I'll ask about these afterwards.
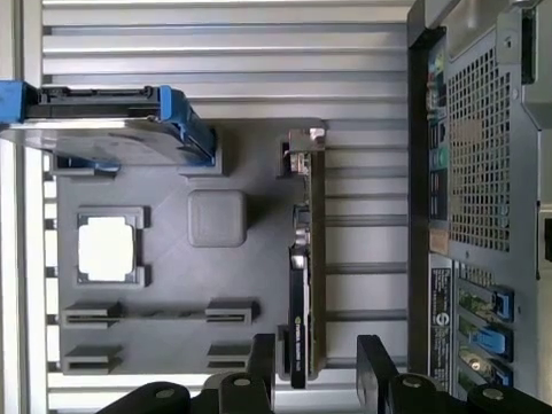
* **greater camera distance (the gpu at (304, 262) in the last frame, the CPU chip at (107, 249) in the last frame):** the CPU chip
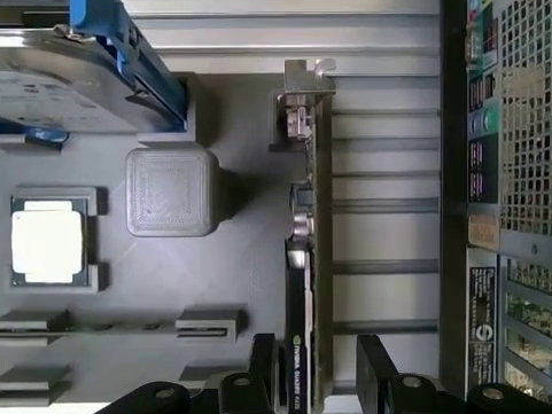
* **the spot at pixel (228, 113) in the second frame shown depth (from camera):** 11.1 inches
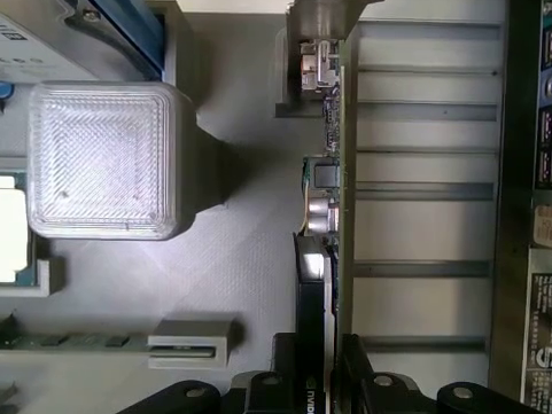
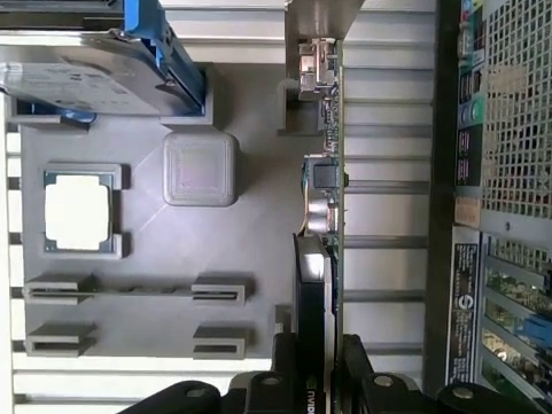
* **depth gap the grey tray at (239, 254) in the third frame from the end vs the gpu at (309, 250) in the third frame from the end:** 2.8 inches
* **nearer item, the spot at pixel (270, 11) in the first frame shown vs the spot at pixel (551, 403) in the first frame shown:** the spot at pixel (551, 403) in the first frame shown
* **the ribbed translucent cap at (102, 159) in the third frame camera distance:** 3.2 inches
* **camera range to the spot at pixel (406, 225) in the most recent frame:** 12.6 inches
